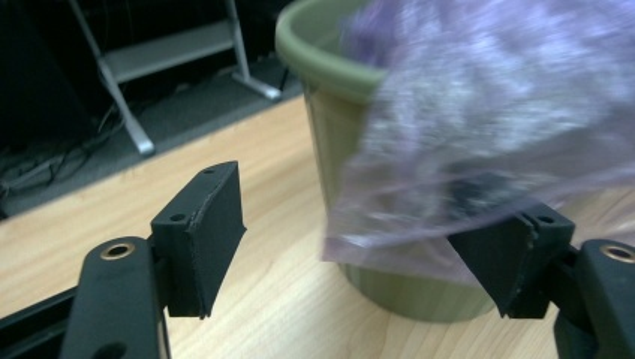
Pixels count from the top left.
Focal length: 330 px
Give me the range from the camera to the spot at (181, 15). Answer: 184.0 centimeters.
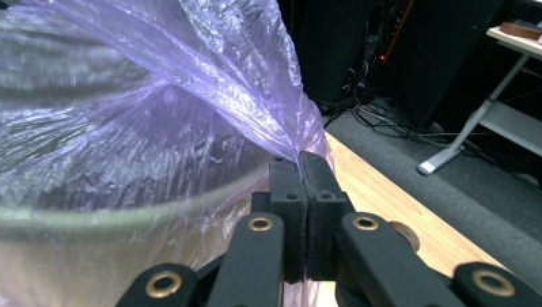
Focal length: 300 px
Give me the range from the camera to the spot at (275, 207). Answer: 7.8 centimeters.
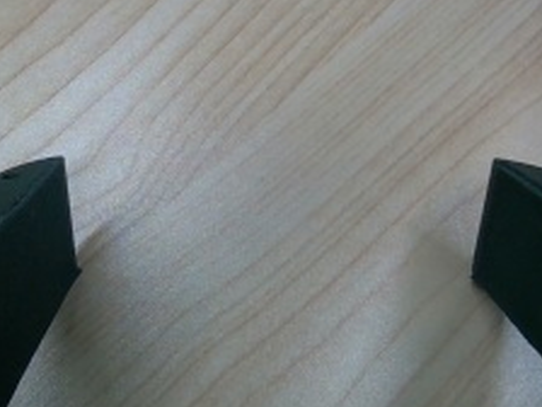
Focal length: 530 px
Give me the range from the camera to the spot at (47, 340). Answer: 9.6 centimeters.
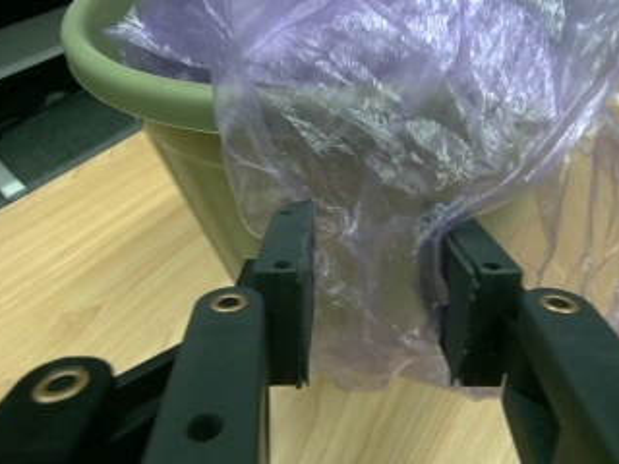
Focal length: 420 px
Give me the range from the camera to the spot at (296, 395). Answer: 25.0 centimeters.
